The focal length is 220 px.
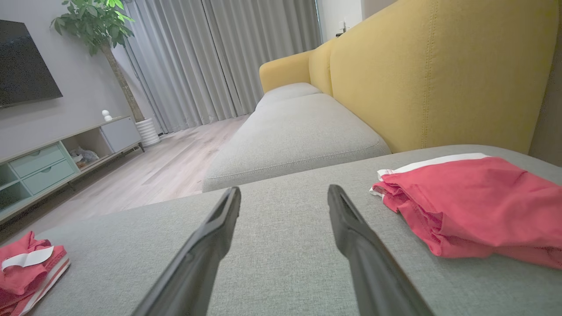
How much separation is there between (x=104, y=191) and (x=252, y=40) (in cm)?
274.0

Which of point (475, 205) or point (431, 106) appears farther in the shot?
point (431, 106)

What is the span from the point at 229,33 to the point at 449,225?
147.24 inches

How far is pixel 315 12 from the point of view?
9.841ft

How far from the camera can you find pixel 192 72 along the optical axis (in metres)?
3.354

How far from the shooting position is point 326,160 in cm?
57.3

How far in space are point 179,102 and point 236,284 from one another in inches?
155.03

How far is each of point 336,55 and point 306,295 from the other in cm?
131.0

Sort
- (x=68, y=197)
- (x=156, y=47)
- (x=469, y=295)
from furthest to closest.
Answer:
(x=156, y=47), (x=68, y=197), (x=469, y=295)

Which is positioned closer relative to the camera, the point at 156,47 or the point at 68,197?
the point at 68,197

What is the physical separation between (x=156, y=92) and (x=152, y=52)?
577mm

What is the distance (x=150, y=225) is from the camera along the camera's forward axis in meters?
0.364

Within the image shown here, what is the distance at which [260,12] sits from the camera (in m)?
3.006

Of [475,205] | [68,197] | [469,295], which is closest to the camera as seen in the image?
[469,295]

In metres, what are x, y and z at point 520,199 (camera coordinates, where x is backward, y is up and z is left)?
(-0.182, -0.021, -0.212)

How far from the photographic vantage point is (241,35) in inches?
123.30

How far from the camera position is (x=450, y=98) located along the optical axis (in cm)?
46.7

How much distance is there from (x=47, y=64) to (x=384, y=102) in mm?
3226

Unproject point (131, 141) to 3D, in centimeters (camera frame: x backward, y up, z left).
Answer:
(-258.0, 41.4, 181.0)

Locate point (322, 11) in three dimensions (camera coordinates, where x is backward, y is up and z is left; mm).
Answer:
(-2631, 2038, -510)

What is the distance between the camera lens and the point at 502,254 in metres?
0.180

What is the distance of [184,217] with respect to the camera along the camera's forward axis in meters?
0.360

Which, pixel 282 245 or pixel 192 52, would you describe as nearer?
pixel 282 245
